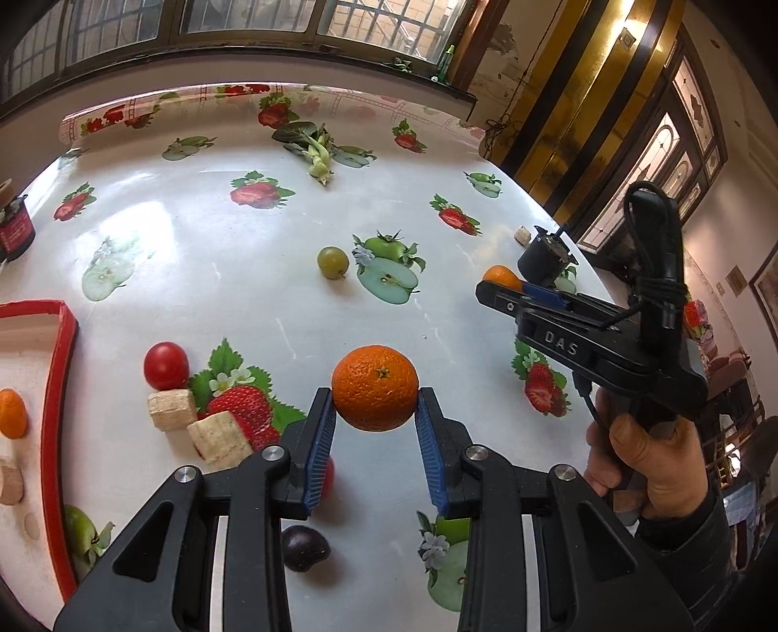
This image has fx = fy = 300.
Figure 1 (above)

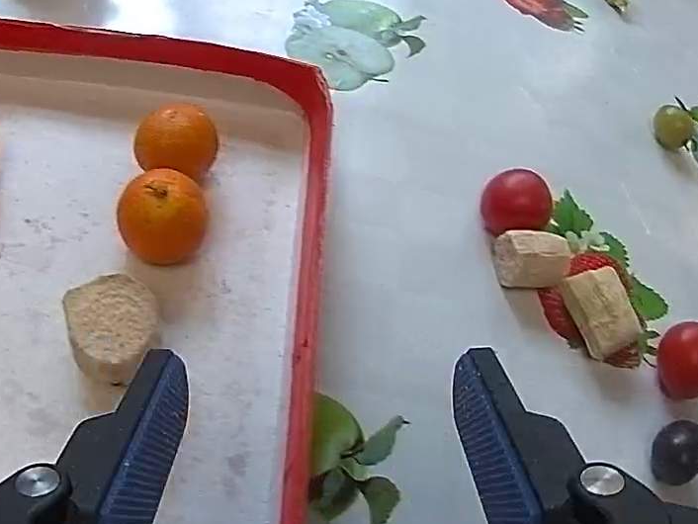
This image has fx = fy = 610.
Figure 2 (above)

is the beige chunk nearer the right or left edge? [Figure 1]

Left.

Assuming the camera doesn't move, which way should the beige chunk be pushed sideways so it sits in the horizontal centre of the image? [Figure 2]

Right.

